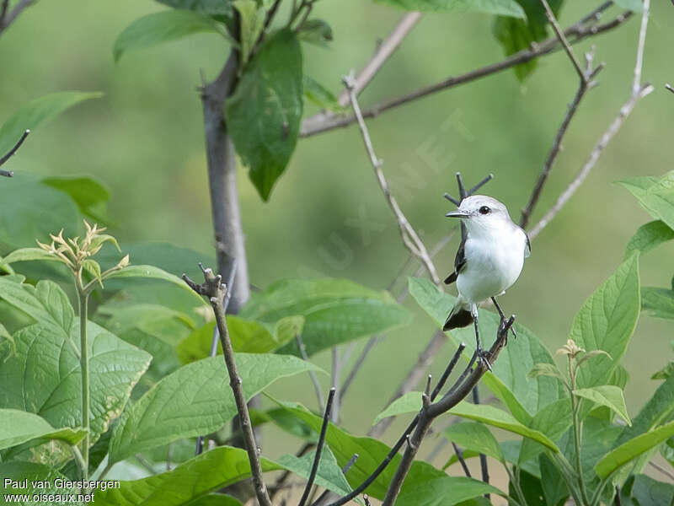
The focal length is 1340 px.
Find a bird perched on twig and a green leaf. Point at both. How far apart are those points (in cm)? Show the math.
Bird perched on twig: at (484, 259), depth ≈ 76.9 cm
Green leaf: at (195, 401), depth ≈ 88.0 cm
Difference in the image plane ≈ 20.1 cm
Depth difference = 88.0 − 76.9 = 11.1 cm
Total distance = √(difference in the image plane² + depth difference²) = √(20.1² + 11.1²) = 23.0 cm
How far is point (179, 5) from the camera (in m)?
1.26
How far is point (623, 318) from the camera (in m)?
0.90
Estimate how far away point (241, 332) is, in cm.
108.5
